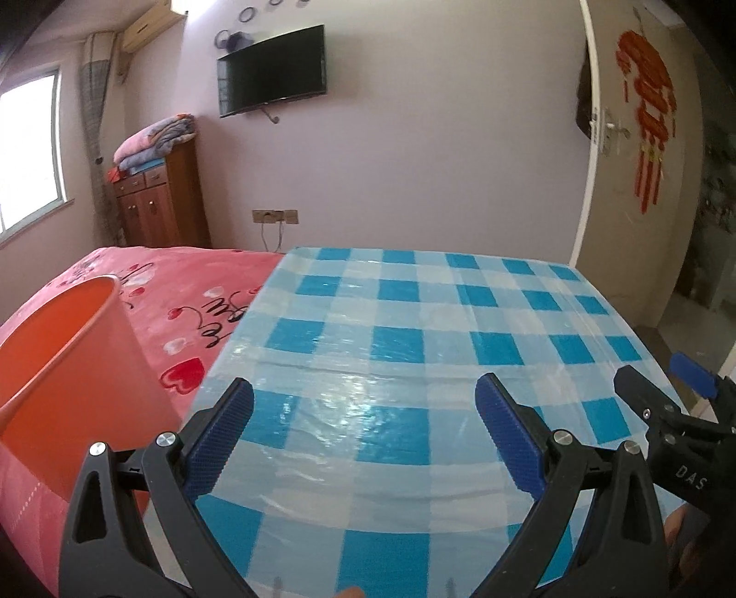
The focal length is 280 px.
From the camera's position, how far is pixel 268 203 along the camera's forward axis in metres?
1.667

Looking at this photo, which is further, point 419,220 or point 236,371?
point 419,220

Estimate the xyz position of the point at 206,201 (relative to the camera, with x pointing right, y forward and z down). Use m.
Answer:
(-1.172, 1.784, -0.734)

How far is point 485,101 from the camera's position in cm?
102.6

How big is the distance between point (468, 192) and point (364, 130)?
2.067ft

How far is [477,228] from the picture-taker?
1407 millimetres

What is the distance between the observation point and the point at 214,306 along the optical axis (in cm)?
56.6

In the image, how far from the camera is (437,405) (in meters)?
0.232

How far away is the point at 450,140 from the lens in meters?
1.196

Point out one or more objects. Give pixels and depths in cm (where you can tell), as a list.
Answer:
- wooden cabinet (160, 201): 151.7 cm
- television (273, 69): 109.1 cm
- blue checked tablecloth (414, 322): 33.4 cm
- pink bedspread (185, 294): 60.5 cm
- orange bin (69, 367)

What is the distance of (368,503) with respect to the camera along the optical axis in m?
0.158

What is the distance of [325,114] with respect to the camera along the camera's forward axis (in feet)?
4.175

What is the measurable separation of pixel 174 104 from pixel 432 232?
7.005 feet

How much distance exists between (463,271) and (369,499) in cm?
37.7

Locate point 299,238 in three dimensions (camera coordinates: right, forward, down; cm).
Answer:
(-41.1, 175.1, -39.5)

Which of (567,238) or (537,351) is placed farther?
(567,238)

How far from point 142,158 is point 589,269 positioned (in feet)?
8.669

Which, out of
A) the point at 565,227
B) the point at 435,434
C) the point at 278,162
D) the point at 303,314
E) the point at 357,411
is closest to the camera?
the point at 435,434
